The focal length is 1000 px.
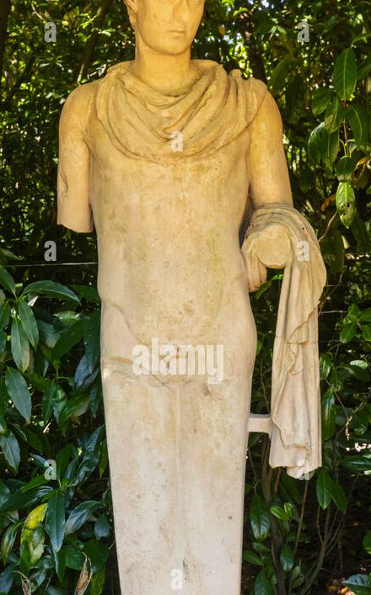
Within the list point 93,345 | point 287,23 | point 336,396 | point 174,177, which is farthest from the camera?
point 287,23

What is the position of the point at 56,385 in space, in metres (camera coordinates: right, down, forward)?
(-0.42, 0.28, 3.24)

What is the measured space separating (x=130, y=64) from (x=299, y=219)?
24.0 inches

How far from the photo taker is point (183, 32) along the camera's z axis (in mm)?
2527

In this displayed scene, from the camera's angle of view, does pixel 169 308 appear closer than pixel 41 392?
Yes

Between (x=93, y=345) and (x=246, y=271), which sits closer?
(x=246, y=271)

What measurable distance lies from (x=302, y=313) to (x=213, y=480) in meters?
0.50

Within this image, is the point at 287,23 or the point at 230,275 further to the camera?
the point at 287,23

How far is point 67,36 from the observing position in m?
5.42

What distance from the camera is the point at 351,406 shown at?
4009 millimetres

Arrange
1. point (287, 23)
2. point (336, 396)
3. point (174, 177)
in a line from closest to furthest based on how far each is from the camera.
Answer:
1. point (174, 177)
2. point (336, 396)
3. point (287, 23)

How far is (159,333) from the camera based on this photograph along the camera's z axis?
2578mm

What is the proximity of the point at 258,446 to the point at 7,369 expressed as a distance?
1309 millimetres

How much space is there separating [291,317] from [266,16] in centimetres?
223

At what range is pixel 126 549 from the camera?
8.71 feet

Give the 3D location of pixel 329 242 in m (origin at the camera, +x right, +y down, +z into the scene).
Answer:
(0.54, -0.20, 3.80)

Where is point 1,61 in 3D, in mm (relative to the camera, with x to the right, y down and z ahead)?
(-796, -1012, 4450)

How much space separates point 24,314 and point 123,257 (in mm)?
627

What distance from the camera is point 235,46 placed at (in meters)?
5.38

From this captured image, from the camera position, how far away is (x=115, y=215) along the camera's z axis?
2590 millimetres

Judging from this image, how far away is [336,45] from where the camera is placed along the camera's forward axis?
4508 mm

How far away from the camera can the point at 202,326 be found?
8.46 feet

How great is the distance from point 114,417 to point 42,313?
0.82 meters
